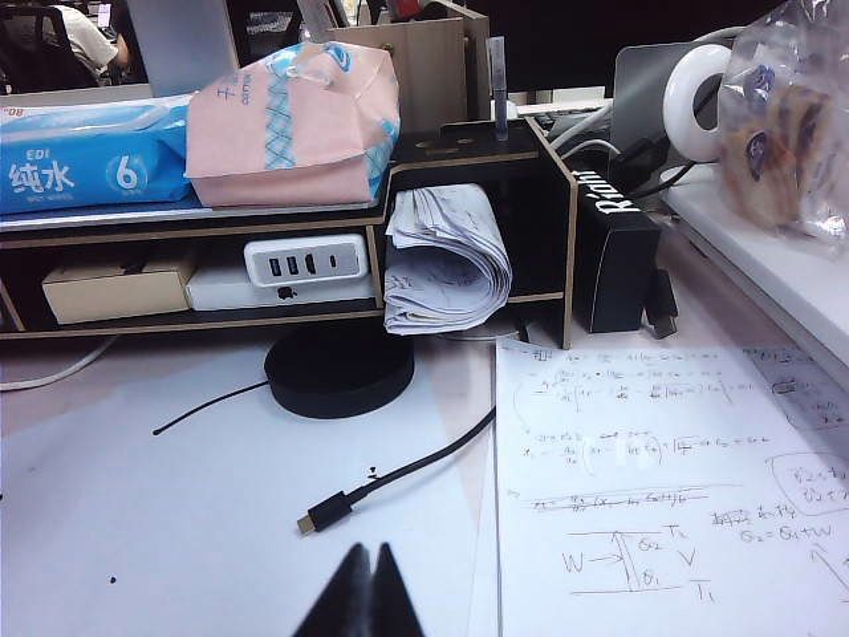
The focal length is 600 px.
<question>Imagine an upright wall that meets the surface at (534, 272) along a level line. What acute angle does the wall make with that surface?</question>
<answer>86 deg</answer>
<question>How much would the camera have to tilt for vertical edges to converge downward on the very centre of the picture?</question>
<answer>60 deg</answer>
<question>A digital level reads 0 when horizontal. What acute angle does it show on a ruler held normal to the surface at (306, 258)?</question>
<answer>8 deg</answer>
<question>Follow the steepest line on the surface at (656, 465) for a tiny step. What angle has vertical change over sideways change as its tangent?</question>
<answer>1 deg</answer>
